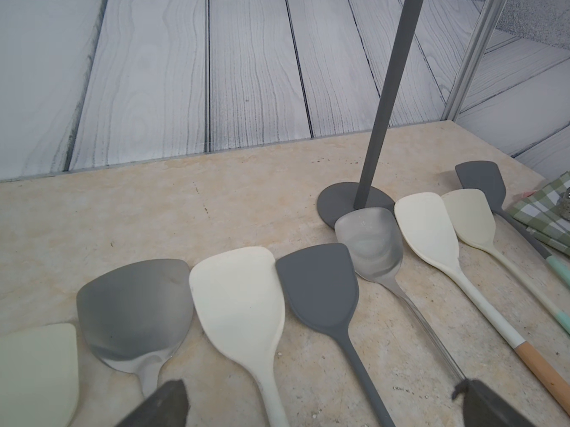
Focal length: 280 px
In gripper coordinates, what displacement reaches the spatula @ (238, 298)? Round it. left: 3 inches, down: 4 inches, forward: 6 inches
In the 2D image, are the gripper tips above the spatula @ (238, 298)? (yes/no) no
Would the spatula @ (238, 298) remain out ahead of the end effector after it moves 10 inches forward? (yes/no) no
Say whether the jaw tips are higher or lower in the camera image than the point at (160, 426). higher
